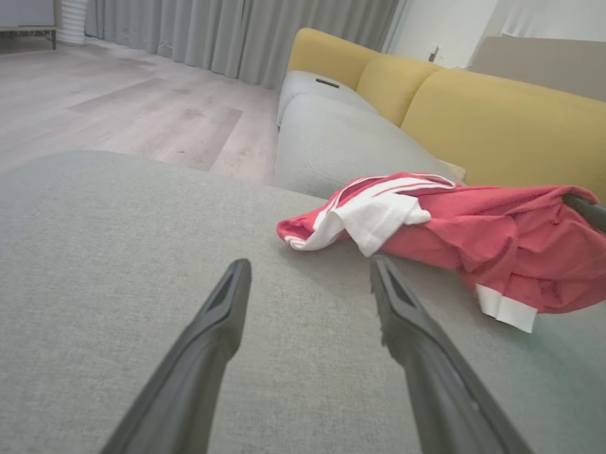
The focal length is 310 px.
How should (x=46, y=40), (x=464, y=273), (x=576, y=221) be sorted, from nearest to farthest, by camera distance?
(x=576, y=221) → (x=464, y=273) → (x=46, y=40)

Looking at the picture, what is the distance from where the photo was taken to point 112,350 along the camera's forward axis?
0.605 ft

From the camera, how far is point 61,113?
53.88 inches

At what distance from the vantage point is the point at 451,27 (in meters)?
1.994

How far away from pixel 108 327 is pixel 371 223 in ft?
0.723

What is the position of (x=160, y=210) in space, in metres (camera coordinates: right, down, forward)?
(-0.146, -0.016, 0.319)

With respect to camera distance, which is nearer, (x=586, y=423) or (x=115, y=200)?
(x=586, y=423)

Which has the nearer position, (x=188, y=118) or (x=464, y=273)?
(x=464, y=273)

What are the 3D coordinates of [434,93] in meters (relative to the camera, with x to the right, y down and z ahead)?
(0.600, -0.609, 1.406)

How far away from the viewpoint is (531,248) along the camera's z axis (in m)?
0.272

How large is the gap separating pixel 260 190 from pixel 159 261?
0.698ft

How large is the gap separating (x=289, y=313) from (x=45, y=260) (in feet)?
0.622

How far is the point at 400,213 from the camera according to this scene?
0.290 meters

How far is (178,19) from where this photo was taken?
314.6cm

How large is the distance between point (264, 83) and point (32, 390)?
3772 mm

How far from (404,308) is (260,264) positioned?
21.6cm

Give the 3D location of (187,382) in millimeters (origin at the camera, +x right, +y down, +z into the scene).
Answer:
(-24, 32, 62)

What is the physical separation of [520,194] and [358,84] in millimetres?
2713

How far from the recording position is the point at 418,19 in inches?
100.47

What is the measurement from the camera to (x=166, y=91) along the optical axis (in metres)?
2.144

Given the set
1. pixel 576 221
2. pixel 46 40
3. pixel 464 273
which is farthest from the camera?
pixel 46 40

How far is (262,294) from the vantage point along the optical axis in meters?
0.253
